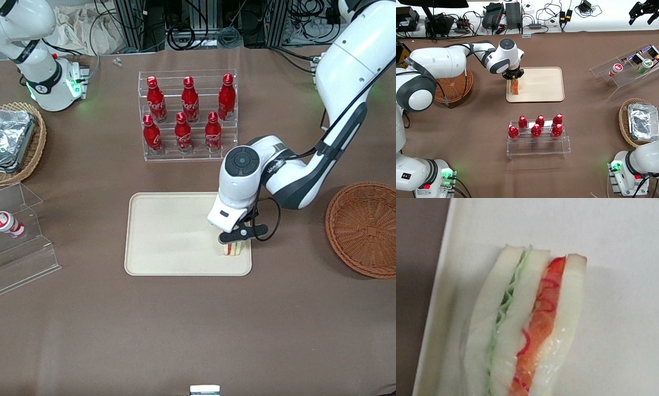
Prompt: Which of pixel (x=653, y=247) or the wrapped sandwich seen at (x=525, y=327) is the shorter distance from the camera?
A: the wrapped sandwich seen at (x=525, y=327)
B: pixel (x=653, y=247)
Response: A

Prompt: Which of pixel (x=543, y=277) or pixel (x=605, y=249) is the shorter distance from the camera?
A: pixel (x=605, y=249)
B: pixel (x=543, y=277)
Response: B

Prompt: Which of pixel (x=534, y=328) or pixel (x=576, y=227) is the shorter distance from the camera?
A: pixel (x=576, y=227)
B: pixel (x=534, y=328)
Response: B

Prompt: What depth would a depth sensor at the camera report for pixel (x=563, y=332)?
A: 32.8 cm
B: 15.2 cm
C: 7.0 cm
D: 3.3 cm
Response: B

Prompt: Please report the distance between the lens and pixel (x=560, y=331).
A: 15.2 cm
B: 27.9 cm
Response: A

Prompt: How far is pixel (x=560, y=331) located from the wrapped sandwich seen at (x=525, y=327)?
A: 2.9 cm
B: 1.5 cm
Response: B

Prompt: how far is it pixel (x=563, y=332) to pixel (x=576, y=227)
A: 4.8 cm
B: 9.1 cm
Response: B

